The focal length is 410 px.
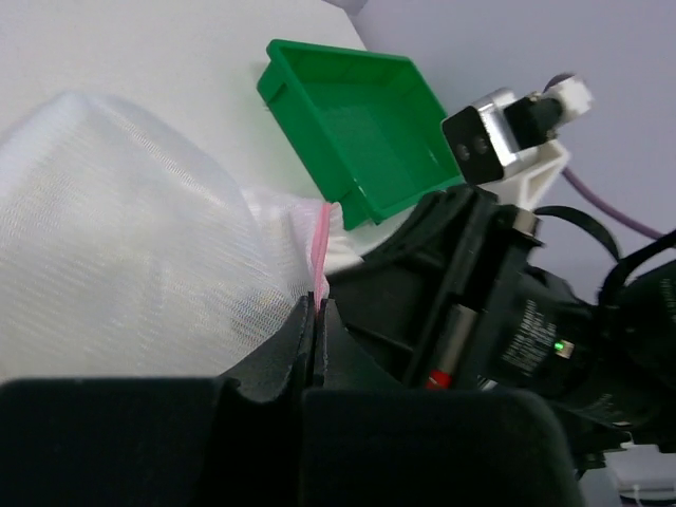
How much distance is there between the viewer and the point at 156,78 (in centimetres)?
41.8

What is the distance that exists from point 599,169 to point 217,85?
567 mm

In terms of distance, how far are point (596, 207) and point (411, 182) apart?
28.9cm

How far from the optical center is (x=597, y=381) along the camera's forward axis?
0.191 m

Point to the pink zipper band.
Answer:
(319,255)

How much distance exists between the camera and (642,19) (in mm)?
564

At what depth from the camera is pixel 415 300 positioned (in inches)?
7.26

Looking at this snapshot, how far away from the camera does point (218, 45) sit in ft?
1.658

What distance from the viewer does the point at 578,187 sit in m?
0.644

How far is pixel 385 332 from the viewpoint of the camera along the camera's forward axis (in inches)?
7.21

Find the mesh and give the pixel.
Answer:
(128, 243)

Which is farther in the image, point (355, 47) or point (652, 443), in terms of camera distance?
point (355, 47)

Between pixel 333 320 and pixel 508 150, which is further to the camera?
pixel 508 150

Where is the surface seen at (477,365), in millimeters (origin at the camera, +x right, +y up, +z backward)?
(58, -45, -170)

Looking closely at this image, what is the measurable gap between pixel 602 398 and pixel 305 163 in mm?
395

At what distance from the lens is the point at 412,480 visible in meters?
0.029

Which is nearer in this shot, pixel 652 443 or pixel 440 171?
pixel 652 443

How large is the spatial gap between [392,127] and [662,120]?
0.386 meters

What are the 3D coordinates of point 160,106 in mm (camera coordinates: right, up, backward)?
(-174, 148, -404)
